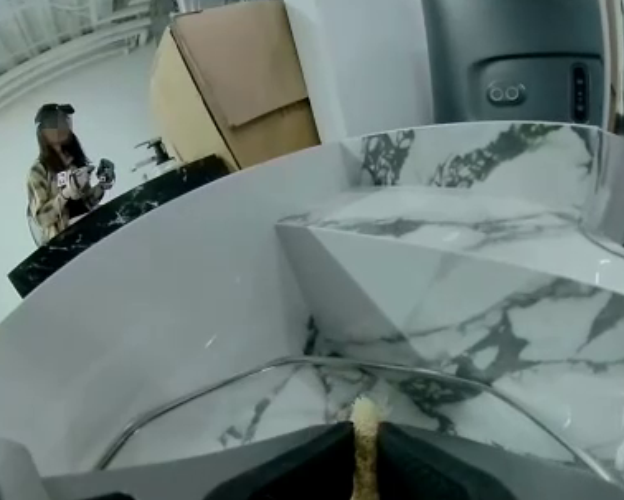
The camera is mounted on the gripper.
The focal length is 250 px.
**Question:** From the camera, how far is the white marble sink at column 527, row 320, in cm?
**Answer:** about 6.4 centimeters

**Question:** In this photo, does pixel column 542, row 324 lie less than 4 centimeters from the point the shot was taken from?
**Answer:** no

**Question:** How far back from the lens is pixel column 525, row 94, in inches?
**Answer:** about 11.0 inches

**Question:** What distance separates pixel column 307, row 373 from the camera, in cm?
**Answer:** about 20.6 centimeters

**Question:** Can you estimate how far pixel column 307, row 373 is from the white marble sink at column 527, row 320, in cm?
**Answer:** about 18.5 centimeters

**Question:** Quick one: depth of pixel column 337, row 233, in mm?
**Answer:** about 132 millimeters

